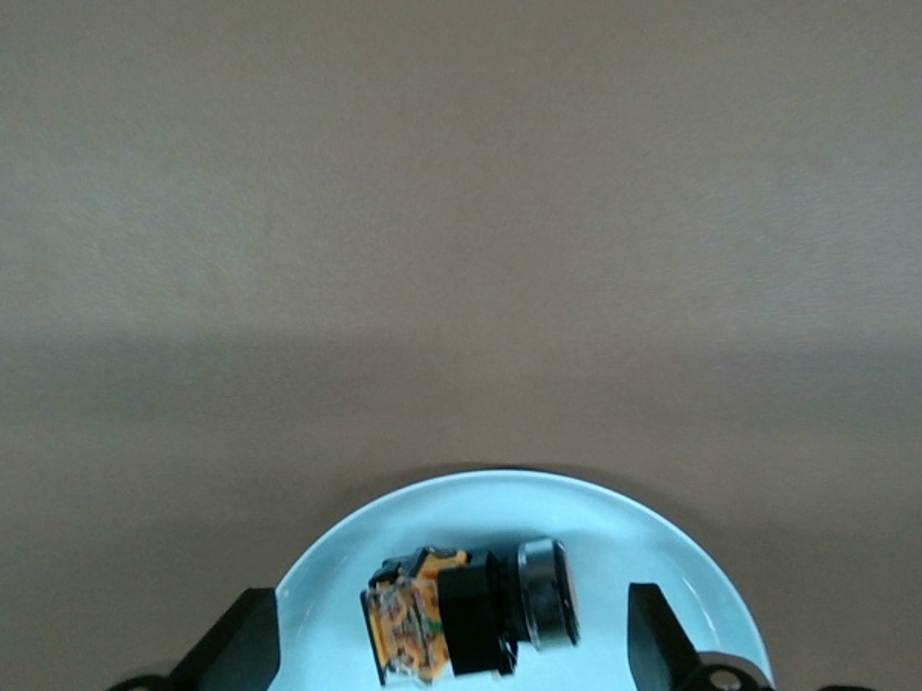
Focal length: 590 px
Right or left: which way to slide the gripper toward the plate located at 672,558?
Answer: Pretty sure it's right.
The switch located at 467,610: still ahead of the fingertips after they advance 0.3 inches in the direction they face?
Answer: Yes.
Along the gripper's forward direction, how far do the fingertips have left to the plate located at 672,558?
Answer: Around 4.3 centimeters to go.
